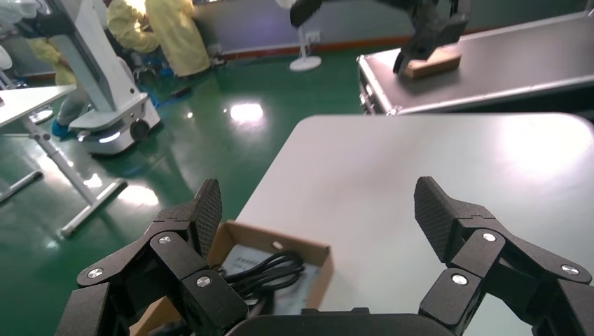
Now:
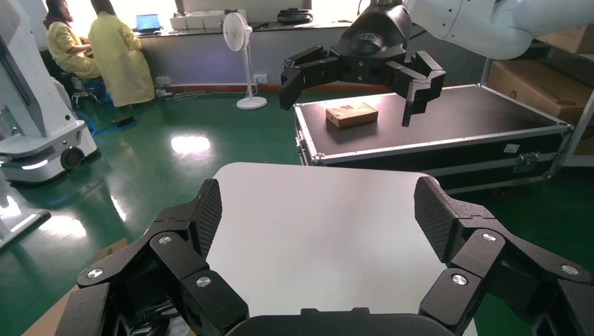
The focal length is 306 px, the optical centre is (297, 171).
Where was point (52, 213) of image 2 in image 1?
[128, 182]
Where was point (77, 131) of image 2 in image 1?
[141, 103]
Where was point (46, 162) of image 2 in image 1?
[118, 134]
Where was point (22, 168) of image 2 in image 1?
[99, 141]
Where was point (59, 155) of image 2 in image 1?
[129, 127]
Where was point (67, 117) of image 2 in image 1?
[132, 90]
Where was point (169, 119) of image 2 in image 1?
[223, 87]
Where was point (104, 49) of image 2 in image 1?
[159, 20]
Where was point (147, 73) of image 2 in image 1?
[200, 42]
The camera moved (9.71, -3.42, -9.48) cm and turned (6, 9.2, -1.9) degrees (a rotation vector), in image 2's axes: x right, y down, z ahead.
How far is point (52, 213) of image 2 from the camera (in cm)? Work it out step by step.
Same point in image 1: (128, 182)
Lens distortion: small
Without the rotation = (128, 182) rotated by (-6, -9.2, 1.9) degrees = (54, 210)
Shift in y = 210 - 213 = -3 px, too small to triangulate
Depth ≈ 197.7 cm
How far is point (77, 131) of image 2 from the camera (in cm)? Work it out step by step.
Same point in image 1: (141, 103)
Lens distortion: small
Without the rotation = (141, 103) rotated by (-6, -9.2, 1.9) degrees = (79, 125)
Shift in y = 125 - 131 = -6 px, too small to triangulate
Depth ≈ 245.3 cm
